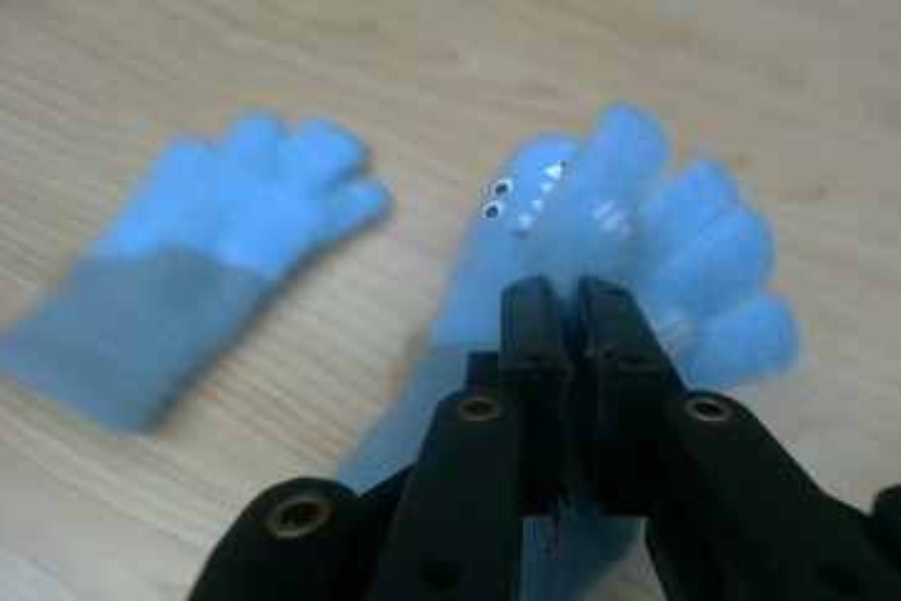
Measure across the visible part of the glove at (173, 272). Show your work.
Actual span: about 12.8 cm
Opposite edges: (44, 390), (335, 126)
Span in the image = sqrt((335 - 44)^2 + (390 - 126)^2) = 393 px
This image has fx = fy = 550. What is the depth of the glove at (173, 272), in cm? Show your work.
Distance = focal length * actual span / span in the image = 550 * 12.8 / 393 = 17.9 cm
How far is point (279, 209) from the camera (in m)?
0.192
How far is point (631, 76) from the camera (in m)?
0.245
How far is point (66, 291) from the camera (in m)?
0.173
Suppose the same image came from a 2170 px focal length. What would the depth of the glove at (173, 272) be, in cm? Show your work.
Distance = focal length * actual span / span in the image = 2170 * 12.8 / 393 = 70.7 cm
